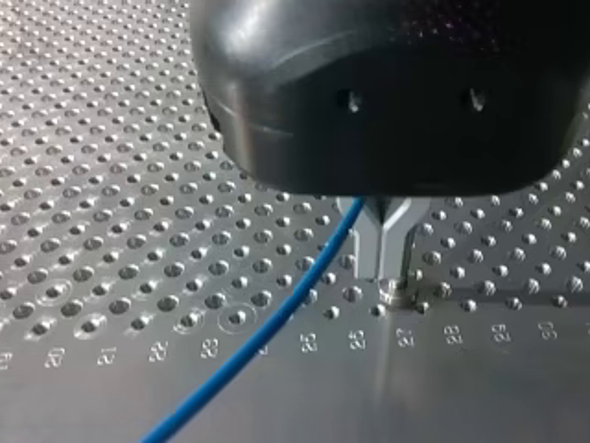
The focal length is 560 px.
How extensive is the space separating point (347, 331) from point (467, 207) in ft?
0.338

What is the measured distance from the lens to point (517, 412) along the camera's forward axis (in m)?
0.200

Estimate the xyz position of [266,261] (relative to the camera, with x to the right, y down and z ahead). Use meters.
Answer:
(-0.013, 0.019, 0.264)

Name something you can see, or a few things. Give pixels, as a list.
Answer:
- blue cable (268,333)

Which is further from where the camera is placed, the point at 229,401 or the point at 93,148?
the point at 93,148

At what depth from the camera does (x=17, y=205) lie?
0.984ft

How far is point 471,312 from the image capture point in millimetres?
236

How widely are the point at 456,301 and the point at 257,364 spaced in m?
0.090

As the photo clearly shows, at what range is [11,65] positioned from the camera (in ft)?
1.372

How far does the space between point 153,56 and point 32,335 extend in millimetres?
255

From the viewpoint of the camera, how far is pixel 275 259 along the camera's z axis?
0.264 meters

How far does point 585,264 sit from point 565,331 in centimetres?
4.4

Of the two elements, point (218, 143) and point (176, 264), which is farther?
point (218, 143)

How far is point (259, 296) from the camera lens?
0.816ft

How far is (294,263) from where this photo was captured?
26.2 cm

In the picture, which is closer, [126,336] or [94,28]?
[126,336]

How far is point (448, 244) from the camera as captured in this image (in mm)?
271

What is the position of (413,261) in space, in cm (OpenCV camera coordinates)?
(5.6, 1.9, 25.9)
